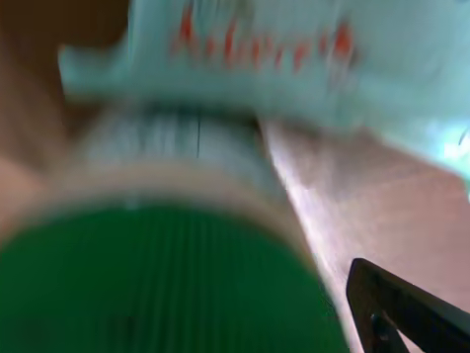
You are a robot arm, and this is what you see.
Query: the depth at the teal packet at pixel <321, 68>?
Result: about 6.7 cm
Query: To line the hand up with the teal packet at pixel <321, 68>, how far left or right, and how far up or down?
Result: right 2.8 cm, then up 6.4 cm
